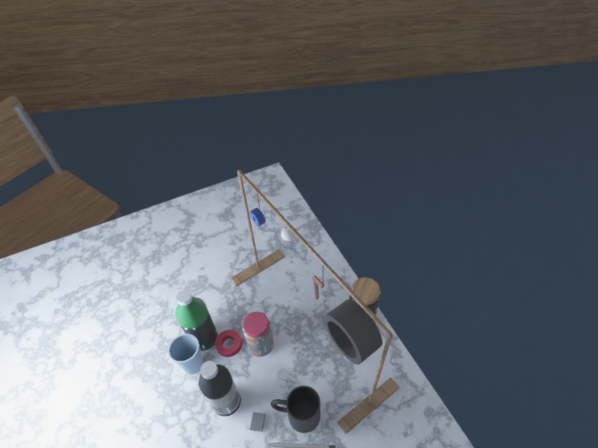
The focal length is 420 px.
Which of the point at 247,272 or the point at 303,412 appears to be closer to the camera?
the point at 303,412

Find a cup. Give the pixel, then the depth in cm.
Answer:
[184, 352], 101.5 cm

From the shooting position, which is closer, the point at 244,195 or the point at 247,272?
the point at 244,195

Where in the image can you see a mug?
(301, 408)

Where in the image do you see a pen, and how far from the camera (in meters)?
(299,445), 0.898 meters

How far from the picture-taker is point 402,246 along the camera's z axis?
2230mm

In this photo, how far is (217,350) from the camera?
1.030m

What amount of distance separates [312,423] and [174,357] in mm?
340

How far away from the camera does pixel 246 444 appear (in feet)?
2.994

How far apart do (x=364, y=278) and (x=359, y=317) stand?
0.318 meters

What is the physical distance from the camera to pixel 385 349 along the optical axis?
696mm

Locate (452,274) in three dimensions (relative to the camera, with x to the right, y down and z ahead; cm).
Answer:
(77.9, 25.6, 211.0)

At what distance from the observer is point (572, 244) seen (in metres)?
2.197

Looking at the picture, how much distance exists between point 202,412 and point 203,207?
0.614 metres

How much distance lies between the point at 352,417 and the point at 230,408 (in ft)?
0.870

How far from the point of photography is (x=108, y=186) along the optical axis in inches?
102.03

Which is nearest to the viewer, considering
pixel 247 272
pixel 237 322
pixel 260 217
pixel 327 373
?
pixel 260 217

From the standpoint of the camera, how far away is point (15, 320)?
1125 mm

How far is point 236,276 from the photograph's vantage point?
3.825 feet

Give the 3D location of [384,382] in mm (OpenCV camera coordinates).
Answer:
(198, 367, 968)
